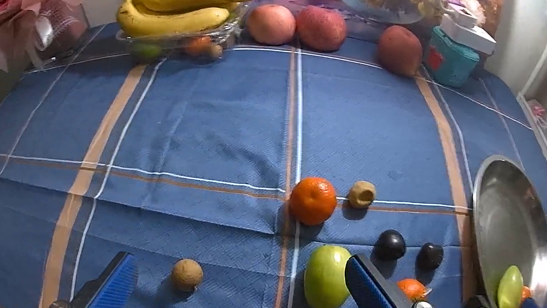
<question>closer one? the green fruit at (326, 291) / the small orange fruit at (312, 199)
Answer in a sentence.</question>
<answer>It's the green fruit.</answer>
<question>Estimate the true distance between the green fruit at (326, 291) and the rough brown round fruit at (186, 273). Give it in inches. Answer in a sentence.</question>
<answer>They're about 3.9 in apart.</answer>
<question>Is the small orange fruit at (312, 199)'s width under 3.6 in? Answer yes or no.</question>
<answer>Yes</answer>
